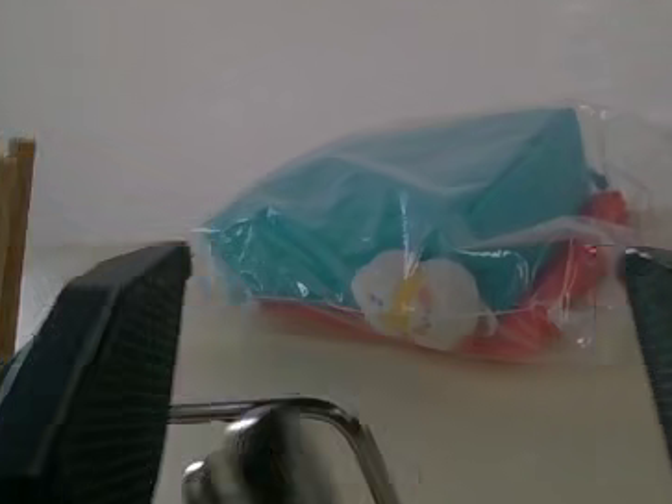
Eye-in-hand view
What depth does the camera see the spot at pixel (495, 169) at in millimeters? 429 millimetres
From the camera, how far is the spot at pixel (41, 443) in millimeters? 60 millimetres
Can you measure the spot at pixel (495, 169) to the spot at pixel (297, 201) in millimeters? 127 millimetres
How far from the camera would you say the spot at pixel (297, 201) is in millimeters? 475 millimetres
How far does the spot at pixel (404, 288) lie from the point of view of this shot in millimeters? 398 millimetres
What's the z-distance of the spot at pixel (17, 297) from the camera in millimeters? 144 millimetres
